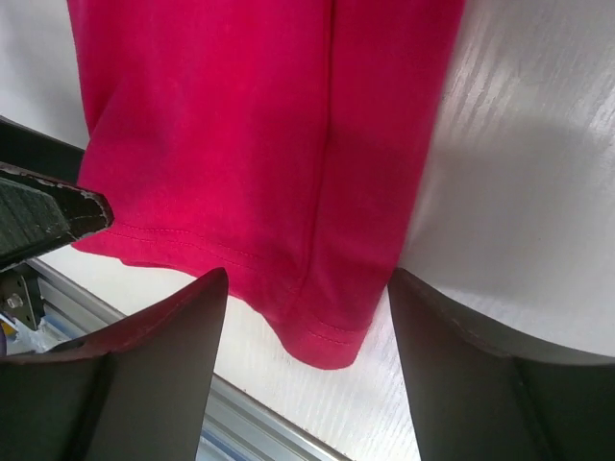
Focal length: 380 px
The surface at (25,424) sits 2.0 in from the camera.
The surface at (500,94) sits 4.3 in from the camera.
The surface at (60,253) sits 11.1 in from the camera.
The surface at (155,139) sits 6.6 in from the camera.
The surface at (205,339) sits 4.7 in from the camera.
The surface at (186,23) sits 5.6 in from the camera.
